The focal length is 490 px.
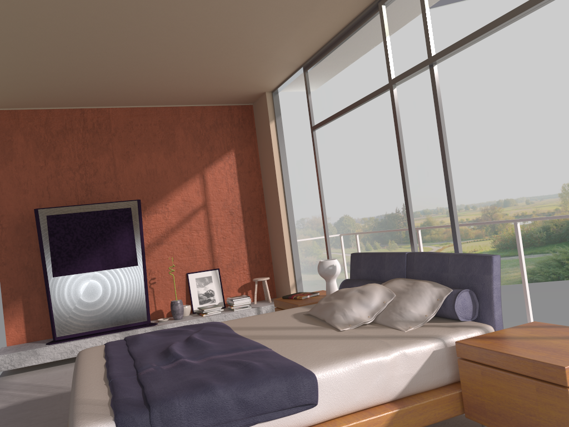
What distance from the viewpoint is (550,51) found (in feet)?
68.6

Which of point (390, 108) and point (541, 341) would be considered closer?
point (541, 341)

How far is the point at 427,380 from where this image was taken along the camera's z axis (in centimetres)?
255

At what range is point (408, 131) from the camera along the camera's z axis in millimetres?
22661

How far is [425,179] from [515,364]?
21100mm

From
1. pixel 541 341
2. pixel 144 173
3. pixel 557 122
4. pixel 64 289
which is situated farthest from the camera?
pixel 557 122

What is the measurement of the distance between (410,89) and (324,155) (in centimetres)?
495

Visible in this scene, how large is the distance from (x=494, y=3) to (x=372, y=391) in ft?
76.5

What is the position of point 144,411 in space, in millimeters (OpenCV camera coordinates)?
(-580, 819, 2036)

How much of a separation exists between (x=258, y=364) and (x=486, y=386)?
1.09 metres

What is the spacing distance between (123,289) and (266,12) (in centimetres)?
365

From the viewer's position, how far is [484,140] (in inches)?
854

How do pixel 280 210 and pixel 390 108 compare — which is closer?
pixel 280 210

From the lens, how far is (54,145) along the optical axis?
6.27 metres

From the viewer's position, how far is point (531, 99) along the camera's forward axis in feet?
69.3

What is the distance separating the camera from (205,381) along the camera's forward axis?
7.28 ft

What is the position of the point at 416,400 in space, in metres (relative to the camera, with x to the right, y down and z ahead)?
(0.66, 0.94, 2.48)

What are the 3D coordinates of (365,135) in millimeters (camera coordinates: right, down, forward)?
(3814, -3683, 23247)

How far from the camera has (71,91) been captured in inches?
227

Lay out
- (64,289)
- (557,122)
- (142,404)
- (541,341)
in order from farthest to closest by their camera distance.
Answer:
(557,122)
(64,289)
(541,341)
(142,404)

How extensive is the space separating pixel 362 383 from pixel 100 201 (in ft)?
16.4

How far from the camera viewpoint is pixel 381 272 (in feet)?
13.0

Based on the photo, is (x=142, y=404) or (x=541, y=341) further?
(x=541, y=341)
